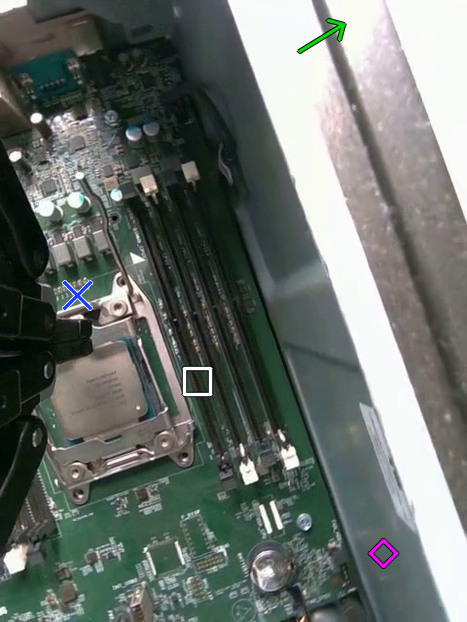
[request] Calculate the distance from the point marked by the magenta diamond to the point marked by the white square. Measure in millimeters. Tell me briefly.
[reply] roughly 104 mm
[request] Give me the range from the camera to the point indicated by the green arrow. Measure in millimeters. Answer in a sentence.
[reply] The point indicated by the green arrow sits about 48 mm away.
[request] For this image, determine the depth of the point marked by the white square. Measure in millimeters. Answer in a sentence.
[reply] It's roughly 193 mm from the lens.
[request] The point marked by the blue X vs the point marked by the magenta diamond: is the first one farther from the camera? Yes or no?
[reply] Yes
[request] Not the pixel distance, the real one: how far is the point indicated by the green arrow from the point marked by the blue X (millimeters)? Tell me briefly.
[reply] ~175 mm
